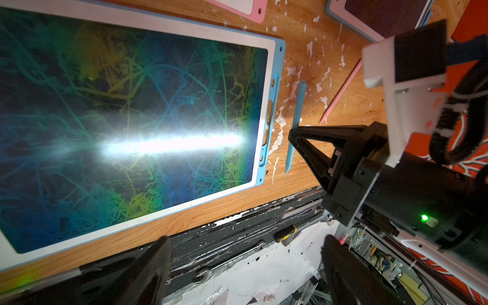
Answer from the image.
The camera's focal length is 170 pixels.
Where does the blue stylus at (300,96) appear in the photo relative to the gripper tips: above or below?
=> Above.
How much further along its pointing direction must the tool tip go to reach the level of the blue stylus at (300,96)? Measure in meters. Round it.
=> 0.18 m.
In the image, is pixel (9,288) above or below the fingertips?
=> Below.
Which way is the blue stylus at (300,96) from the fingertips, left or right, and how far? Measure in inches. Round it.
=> 3 in right.
